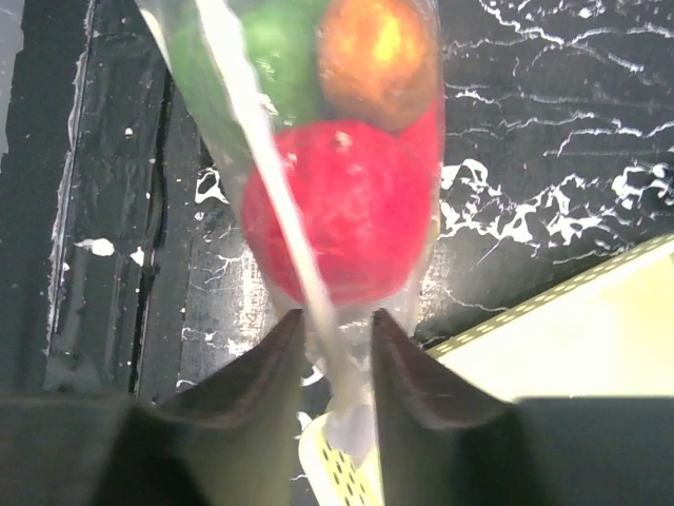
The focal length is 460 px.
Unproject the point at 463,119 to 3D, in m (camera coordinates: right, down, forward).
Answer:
(0.095, -0.099, 0.340)

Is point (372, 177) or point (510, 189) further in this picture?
point (510, 189)

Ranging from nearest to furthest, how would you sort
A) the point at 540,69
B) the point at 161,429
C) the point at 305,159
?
the point at 161,429
the point at 305,159
the point at 540,69

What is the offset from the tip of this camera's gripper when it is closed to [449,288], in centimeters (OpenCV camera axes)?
(8.8, 0.7, 18.2)

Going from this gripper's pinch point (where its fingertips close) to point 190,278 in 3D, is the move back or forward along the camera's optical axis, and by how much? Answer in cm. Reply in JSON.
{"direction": "forward", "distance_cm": 19.1}

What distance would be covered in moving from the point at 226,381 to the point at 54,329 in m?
0.320

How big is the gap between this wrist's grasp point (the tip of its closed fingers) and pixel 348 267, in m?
0.018

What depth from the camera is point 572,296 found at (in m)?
0.245

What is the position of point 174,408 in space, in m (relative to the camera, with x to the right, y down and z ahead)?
(-0.025, 0.024, 0.071)

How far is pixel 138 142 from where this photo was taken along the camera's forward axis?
1.154 ft

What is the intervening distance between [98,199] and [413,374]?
332 millimetres

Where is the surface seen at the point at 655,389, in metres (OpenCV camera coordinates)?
(0.226, 0.097, 0.317)

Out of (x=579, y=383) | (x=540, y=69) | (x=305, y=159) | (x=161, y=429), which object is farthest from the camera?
(x=540, y=69)

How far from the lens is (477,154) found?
0.338 meters

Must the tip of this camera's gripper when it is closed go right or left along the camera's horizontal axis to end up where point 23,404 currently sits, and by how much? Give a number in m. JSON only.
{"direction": "left", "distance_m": 0.017}

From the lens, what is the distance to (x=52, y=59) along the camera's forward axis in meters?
0.355

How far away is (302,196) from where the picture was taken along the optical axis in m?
0.145

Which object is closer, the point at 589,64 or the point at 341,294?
the point at 341,294

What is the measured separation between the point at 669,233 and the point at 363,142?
0.964ft

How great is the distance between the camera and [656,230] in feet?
1.076

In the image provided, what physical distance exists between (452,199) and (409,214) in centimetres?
18.9

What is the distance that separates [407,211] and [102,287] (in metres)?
0.276

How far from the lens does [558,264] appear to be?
32.9 cm

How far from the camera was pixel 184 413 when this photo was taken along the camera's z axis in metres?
0.067

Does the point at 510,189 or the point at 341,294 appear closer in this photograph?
the point at 341,294

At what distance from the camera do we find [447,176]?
33.7cm

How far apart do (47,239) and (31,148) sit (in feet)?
0.238
